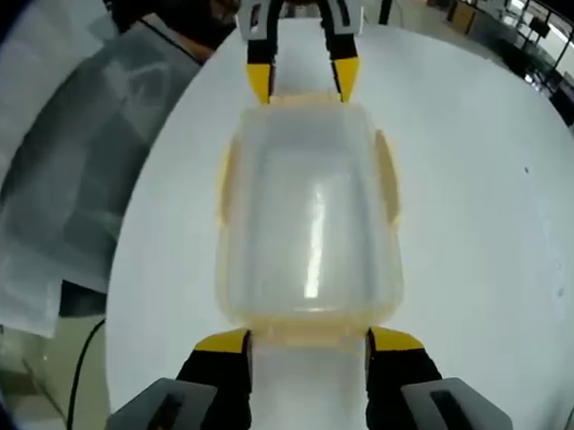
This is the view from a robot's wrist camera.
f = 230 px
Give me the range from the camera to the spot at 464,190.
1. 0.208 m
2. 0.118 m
1. 0.208 m
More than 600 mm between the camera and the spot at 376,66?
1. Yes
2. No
2. No
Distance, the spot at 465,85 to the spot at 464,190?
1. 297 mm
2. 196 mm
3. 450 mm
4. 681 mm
1. 297 mm
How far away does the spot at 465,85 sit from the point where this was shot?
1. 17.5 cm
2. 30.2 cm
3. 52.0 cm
2. 30.2 cm
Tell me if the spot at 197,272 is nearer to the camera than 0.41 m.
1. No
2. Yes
2. Yes
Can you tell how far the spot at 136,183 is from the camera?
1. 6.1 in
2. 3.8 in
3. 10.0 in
3. 10.0 in
